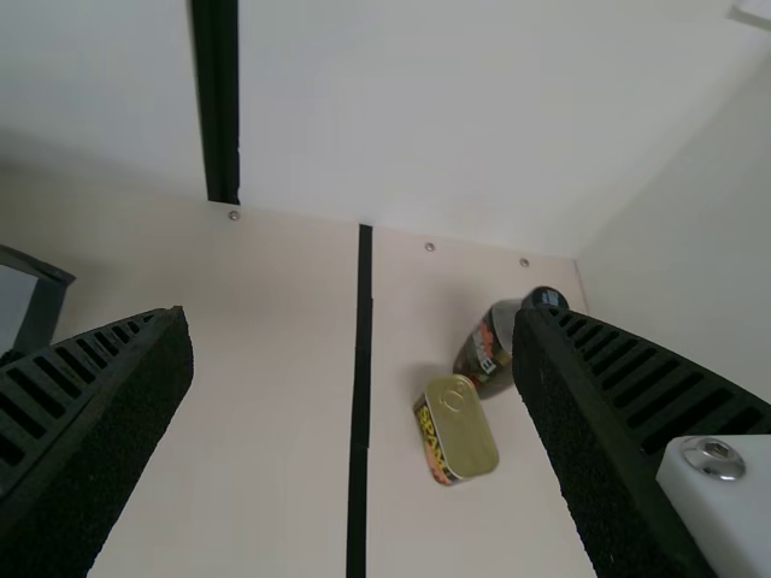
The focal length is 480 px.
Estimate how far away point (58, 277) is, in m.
0.369
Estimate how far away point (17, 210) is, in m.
0.521
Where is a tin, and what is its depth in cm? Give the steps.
Position in the image: (458, 430)
Edges: (438, 377), (469, 479)
Apparent size = √((469 − 438)² + (479 − 377)²) = 107 px
Real size ≈ 10.0 cm
Distance = focal length × real size / apparent size = 480 × 10.0 / 107 = 44.9 cm
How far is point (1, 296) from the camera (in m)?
0.378
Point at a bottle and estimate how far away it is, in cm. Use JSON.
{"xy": [484, 349], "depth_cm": 46.0}
